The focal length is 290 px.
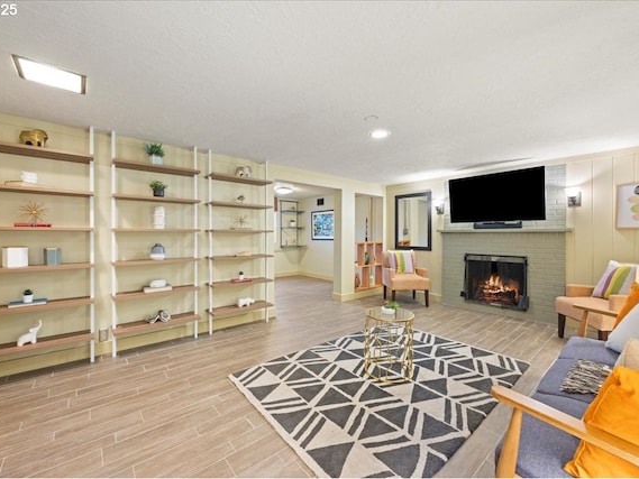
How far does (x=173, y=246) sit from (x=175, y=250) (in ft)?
0.21

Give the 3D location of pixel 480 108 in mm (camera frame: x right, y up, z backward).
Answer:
(1364, 1116, -2440)

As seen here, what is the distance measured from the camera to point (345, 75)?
1962 mm

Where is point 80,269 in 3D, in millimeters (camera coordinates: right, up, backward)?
(-2472, -312, -3051)

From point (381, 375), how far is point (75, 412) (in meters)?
2.38

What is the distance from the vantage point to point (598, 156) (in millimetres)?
3739

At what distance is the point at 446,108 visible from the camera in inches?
96.5

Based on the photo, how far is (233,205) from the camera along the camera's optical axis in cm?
397

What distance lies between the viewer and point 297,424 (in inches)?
77.4

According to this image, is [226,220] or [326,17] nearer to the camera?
[326,17]

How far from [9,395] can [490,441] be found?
11.8 ft

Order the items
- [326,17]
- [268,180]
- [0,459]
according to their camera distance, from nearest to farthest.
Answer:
[326,17] < [0,459] < [268,180]

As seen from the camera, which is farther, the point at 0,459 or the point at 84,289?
the point at 84,289

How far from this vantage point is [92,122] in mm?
2846

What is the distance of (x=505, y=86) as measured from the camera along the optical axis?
2089mm

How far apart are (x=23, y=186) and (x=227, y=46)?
238cm

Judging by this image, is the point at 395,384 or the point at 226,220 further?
the point at 226,220

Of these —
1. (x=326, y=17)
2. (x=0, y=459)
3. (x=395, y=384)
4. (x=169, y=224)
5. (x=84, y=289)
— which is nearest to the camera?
(x=326, y=17)

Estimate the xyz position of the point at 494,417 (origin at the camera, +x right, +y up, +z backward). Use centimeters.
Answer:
(122, -124, -200)

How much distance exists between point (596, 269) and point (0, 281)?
666 cm

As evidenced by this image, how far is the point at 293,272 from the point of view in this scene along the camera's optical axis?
9.19 meters

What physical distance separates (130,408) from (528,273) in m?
5.12

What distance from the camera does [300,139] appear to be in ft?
10.8
